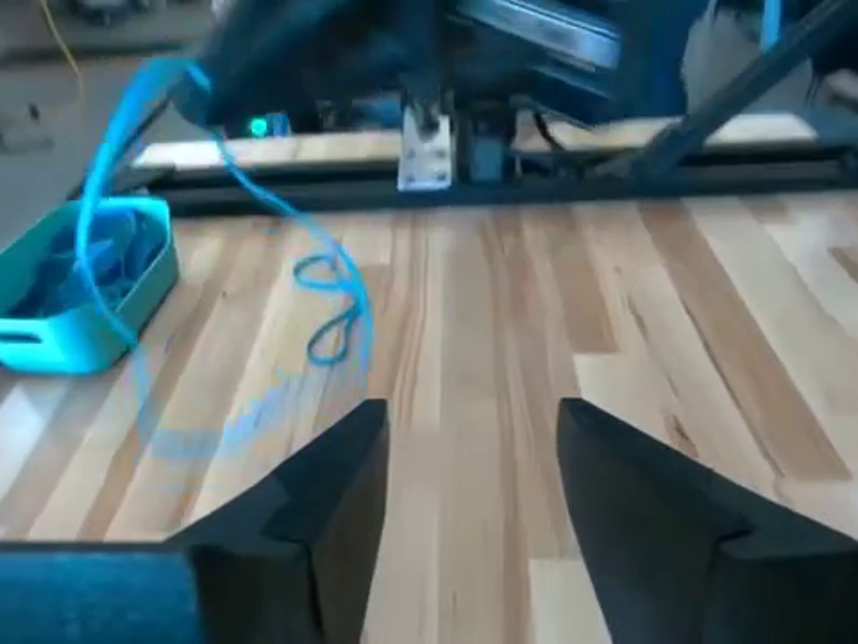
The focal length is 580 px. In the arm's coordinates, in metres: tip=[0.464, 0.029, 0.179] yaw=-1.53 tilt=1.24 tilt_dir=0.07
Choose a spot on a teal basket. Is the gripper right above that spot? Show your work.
Teal basket: at (68, 342)
Going straight down, the gripper lands: below the picture
Error right in the picture ≈ -0.255 m
Error up in the picture ≈ 0.210 m
Picture right, in the arm's axes = (cos(yaw), sin(yaw)) = (cos(-1.53), sin(-1.53)) = (0.041, -0.999)
Picture up, in the arm's axes = (-sin(yaw), cos(yaw)) = (0.999, 0.041)
Move = error right × picture right + error up × picture up = -0.255 × (0.041, -0.999) + 0.210 × (0.999, 0.041) = (0.199, 0.263) m
Goal = tip + move = (0.464, 0.029) + (0.199, 0.263) = (0.663, 0.292) m
Distance to move = √(0.199² + 0.263²) = 0.330 m
Lined up (within 0.02 m)? 0.330 ≥ 0.02, so no
